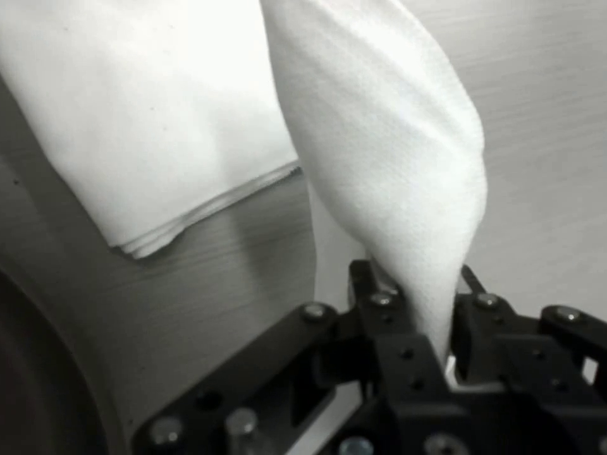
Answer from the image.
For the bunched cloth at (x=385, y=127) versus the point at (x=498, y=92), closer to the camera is the bunched cloth at (x=385, y=127).
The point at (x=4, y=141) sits 8.9 inches from the camera.
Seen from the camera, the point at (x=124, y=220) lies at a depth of 8.7 inches.
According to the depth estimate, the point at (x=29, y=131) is 9.0 inches from the camera.
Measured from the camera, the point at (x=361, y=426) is 3.4 inches away.
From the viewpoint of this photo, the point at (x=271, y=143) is 9.5 inches away.
